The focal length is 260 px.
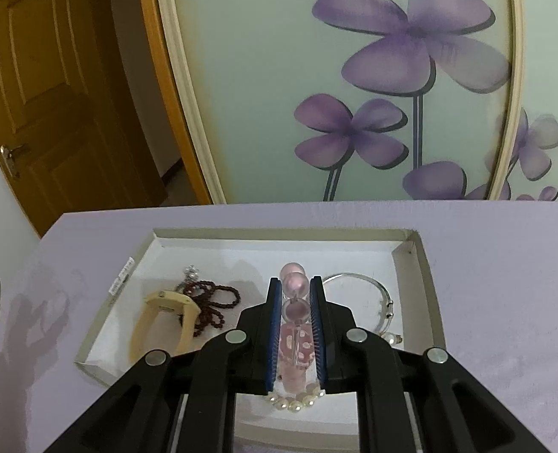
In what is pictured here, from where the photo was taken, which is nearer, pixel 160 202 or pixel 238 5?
pixel 238 5

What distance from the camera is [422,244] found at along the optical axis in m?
0.203

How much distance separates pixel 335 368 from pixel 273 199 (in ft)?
2.285

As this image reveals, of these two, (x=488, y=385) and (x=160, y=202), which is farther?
(x=160, y=202)

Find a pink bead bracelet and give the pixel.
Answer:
[294, 279]

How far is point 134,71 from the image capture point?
1472 mm

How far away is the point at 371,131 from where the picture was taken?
0.562 meters

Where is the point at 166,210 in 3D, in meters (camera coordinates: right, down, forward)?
(-0.171, -0.023, 0.374)

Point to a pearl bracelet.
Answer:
[294, 405]

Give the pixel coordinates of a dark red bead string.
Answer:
(211, 303)

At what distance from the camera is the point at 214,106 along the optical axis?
0.590 meters

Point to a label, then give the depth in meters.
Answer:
(122, 279), 0.243 meters

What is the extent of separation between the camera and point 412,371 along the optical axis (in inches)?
2.46

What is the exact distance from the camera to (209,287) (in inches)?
9.64

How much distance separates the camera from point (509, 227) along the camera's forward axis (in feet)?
0.740

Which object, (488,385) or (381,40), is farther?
(381,40)

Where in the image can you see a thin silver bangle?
(365, 284)

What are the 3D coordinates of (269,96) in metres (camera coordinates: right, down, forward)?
(-0.025, -0.298, 0.552)

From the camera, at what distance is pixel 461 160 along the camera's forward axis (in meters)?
0.547

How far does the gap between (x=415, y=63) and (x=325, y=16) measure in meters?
0.218

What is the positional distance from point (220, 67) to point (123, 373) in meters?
0.604

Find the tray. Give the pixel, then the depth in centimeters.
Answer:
(420, 284), 19.5 centimeters

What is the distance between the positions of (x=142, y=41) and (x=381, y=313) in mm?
2320
